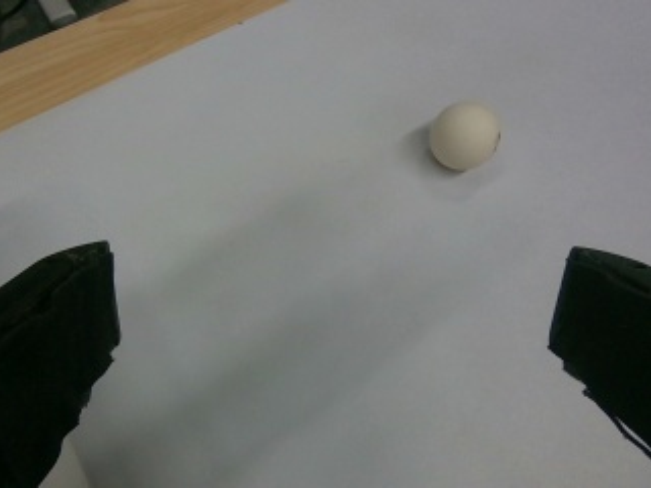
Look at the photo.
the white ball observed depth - 24.9 cm
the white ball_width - 3.8 cm
